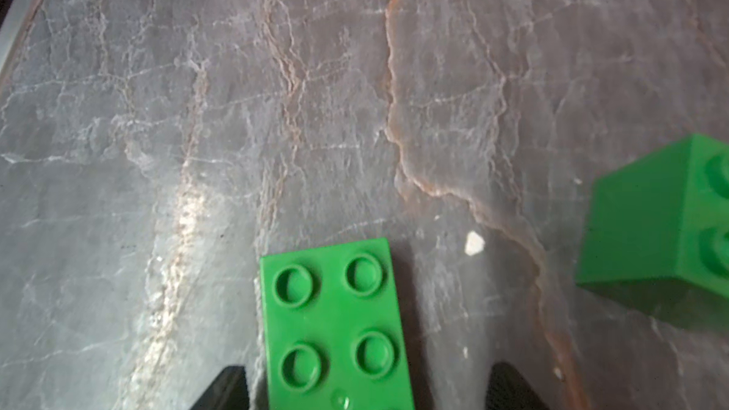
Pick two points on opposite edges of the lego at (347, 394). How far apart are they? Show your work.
Real size ~ 3.1 cm
Edges: (269, 406), (409, 385)
Size in pixels = sqrt((409 - 269)**2 + (406 - 385)**2) = 142 px
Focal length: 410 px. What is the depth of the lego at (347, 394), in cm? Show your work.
Distance from the camera = focal length * real size / size in pixels = 410 * 3.1 / 142 = 9.0 cm
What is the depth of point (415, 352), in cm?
11.2
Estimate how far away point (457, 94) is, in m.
0.134
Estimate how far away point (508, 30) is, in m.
0.142
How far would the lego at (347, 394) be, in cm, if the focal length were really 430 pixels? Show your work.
Distance from the camera = focal length * real size / size in pixels = 430 * 3.1 / 142 = 9.4 cm
